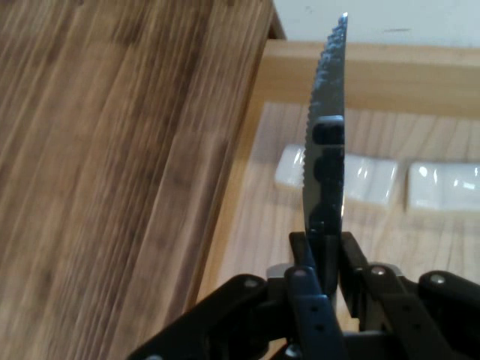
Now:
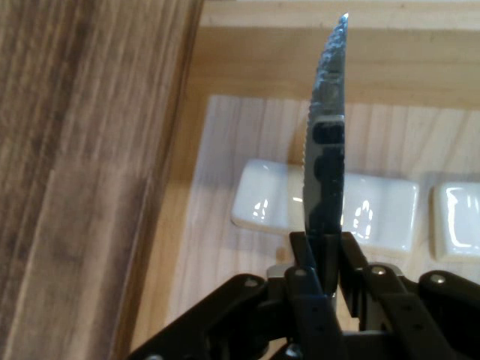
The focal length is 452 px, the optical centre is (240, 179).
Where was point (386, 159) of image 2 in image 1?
[381, 147]
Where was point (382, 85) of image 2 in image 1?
[378, 98]
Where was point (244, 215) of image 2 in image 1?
[282, 182]
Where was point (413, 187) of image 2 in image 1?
[394, 165]
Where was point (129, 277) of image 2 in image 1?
[216, 193]
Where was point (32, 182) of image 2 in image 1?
[163, 142]
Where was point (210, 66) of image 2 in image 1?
[266, 81]
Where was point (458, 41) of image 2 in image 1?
[418, 70]
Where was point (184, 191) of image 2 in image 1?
[243, 165]
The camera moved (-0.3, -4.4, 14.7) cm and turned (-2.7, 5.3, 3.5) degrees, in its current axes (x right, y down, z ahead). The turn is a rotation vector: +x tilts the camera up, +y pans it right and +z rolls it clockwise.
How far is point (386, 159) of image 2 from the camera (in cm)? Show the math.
Match in image 1: (381, 147)
Lens distortion: small
With the camera's turn undone = (381, 147) rotated by (2.7, -5.3, -3.5) degrees = (334, 119)
Parallax in x = 334 - 386 = -52 px
Pixels from centre = 334 - 240 = 94 px
Depth = (focal length · move right - pixels from centre · move ahead) / parallax = (452 · (-0.3) - 94 · 14.7) / (-52) = (-135.6 - 1381.8) / (-52) = -1517.4 / (-52) = 29.2 cm
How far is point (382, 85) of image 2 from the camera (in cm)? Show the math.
Match in image 1: (378, 98)
Lens distortion: small
With the camera's turn undone = (378, 98) rotated by (2.7, -5.3, -3.5) degrees = (329, 71)
Parallax in x = 329 - 382 = -53 px
Pixels from centre = 329 - 240 = 89 px
Depth = (focal length · move right - pixels from centre · move ahead) / parallax = (452 · (-0.3) - 89 · 14.7) / (-53) = (-135.6 - 1308.3) / (-53) = -1443.9 / (-53) = 27.2 cm
